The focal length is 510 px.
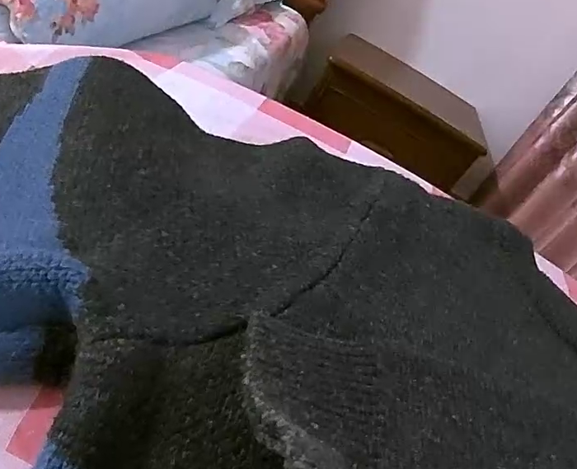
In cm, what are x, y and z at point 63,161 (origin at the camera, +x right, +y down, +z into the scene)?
(-6.9, -2.5, 14.4)

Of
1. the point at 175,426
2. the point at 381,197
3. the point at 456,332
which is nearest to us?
the point at 175,426

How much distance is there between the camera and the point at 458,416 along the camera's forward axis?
0.464 ft

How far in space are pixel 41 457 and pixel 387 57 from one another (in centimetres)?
144.8

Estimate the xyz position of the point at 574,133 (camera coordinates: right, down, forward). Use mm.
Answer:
(690, -289, 1106)

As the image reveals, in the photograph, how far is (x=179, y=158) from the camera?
17.4 cm

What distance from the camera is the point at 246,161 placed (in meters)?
0.20

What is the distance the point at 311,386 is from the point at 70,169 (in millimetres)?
96

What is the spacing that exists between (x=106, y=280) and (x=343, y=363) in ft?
0.22

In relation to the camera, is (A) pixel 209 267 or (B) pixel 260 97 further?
(B) pixel 260 97

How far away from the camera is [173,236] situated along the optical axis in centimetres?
14.6

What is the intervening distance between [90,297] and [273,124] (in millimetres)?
164

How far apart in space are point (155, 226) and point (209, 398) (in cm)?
5.5

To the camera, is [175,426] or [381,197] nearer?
[175,426]

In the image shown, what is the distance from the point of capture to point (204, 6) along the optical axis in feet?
2.85

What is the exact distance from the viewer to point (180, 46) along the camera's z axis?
2.625ft

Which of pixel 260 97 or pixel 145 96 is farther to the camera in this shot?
pixel 260 97

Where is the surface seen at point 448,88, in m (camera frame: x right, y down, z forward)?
(0.455, -0.455, 1.425)

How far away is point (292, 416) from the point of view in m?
0.11

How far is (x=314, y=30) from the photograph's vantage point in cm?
143.0

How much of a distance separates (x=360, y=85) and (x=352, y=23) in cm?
34.7

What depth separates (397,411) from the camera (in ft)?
0.43

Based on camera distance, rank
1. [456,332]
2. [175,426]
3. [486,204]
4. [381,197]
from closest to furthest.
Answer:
1. [175,426]
2. [456,332]
3. [381,197]
4. [486,204]
